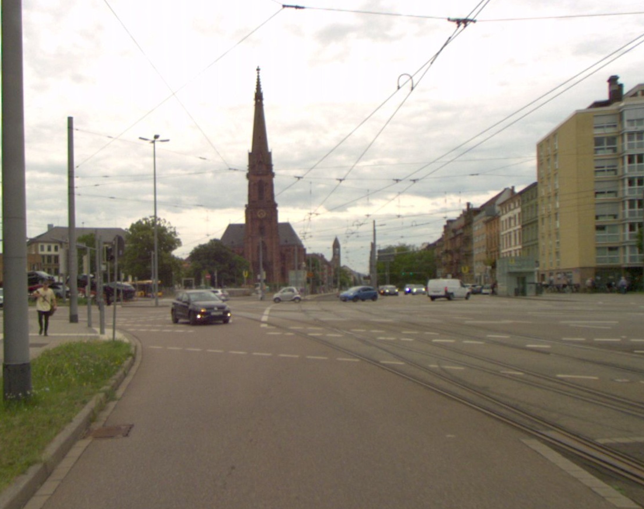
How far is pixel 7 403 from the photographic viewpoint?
220 inches

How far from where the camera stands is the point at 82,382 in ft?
23.9

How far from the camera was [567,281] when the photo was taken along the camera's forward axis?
7783 cm

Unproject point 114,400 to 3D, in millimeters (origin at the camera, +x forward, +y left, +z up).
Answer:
(7354, 3142, -2173)

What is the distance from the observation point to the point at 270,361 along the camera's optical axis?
10.9 metres

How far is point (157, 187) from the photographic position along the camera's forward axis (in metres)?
44.2

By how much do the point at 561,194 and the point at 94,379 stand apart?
80.8 metres

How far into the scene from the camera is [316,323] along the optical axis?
20.8 m

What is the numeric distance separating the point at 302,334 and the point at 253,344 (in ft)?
8.48

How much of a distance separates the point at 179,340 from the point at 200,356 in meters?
4.14

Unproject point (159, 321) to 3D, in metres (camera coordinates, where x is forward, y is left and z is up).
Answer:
(25.69, 8.42, -3.38)

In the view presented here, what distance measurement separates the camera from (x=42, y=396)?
6.85 metres

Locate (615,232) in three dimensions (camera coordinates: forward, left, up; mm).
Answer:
(73432, -34477, 2348)

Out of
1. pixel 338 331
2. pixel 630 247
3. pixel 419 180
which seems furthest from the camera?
pixel 630 247

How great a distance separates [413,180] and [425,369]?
13.1 metres

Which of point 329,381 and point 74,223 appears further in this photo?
point 74,223

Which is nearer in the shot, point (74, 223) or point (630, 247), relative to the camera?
point (74, 223)

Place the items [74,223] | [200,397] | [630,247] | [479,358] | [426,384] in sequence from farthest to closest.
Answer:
[630,247]
[74,223]
[479,358]
[426,384]
[200,397]

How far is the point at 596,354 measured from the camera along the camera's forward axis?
40.2 feet

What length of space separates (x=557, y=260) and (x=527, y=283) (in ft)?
76.0

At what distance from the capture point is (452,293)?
161 feet

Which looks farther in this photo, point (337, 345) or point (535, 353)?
point (337, 345)

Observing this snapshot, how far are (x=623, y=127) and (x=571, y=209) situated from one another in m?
10.8
